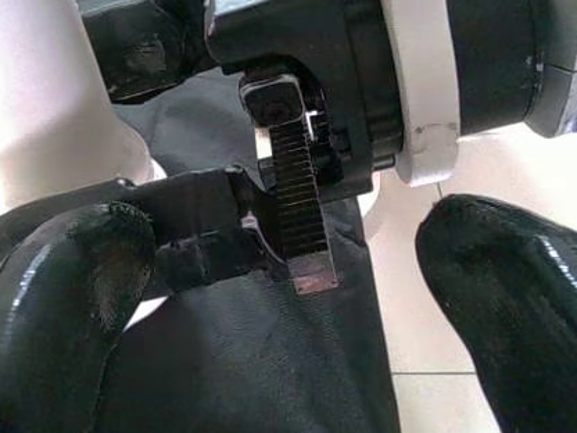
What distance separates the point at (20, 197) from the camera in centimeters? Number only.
13.0
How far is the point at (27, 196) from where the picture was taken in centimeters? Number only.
13.0
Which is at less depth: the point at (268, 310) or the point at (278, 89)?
point at (278, 89)
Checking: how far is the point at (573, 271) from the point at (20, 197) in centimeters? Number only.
11.6
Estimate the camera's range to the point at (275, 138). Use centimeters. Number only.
11.0
